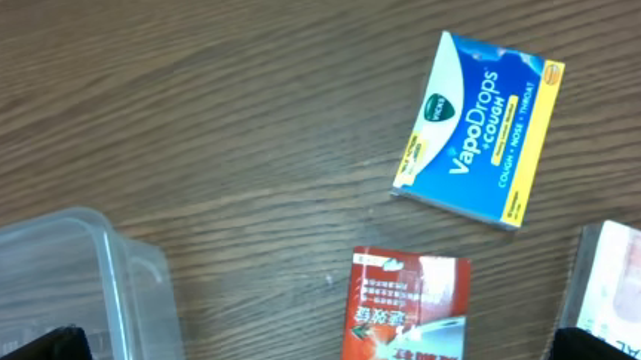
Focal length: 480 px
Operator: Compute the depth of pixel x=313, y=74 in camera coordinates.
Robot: About 35.7 cm
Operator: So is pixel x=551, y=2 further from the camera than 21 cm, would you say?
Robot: Yep
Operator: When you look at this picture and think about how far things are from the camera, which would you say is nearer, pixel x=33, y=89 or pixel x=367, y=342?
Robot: Pixel x=367, y=342
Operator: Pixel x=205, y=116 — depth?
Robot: About 35.8 cm
